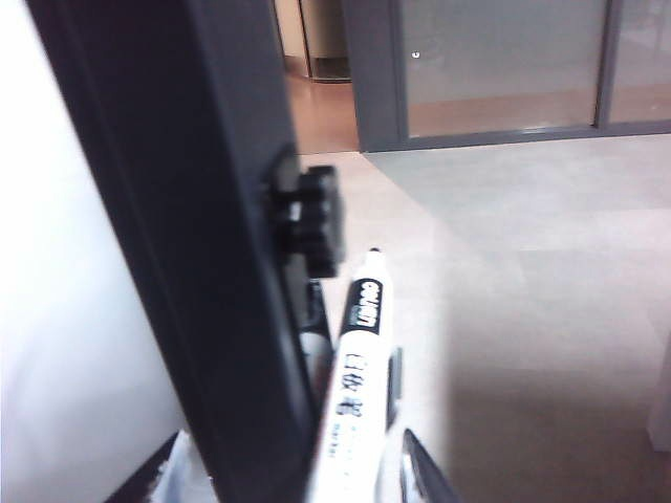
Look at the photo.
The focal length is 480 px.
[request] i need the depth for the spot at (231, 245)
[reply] I'd estimate 86 mm.
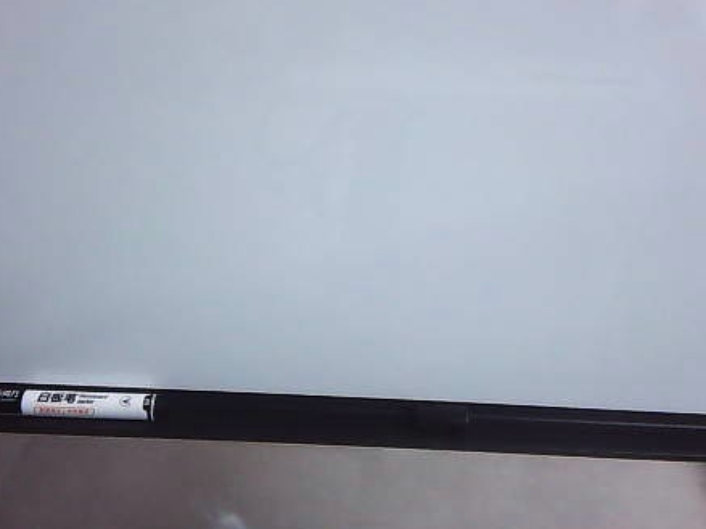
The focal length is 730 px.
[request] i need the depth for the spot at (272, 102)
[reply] I'd estimate 357 mm.
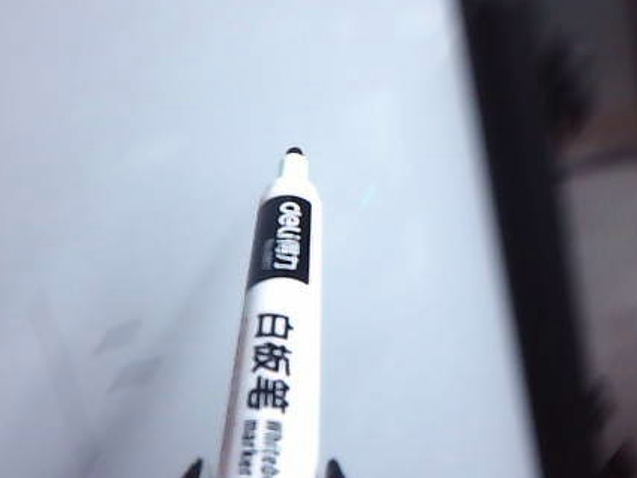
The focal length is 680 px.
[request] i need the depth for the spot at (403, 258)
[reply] I'd estimate 377 mm.
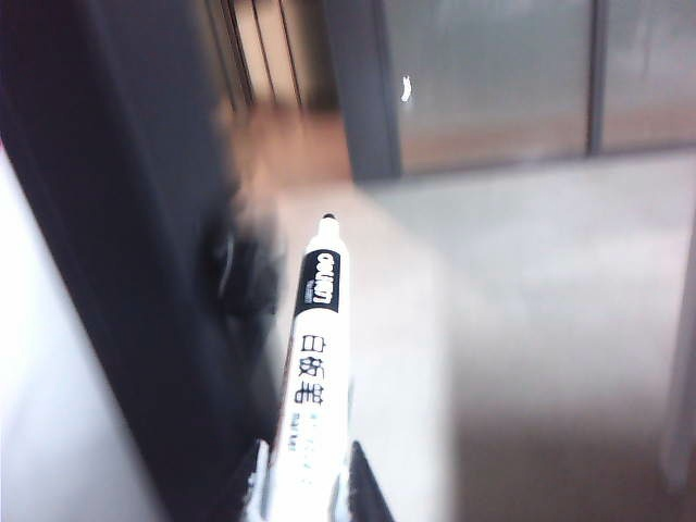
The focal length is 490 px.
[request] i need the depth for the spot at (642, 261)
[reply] I'd estimate 1734 mm.
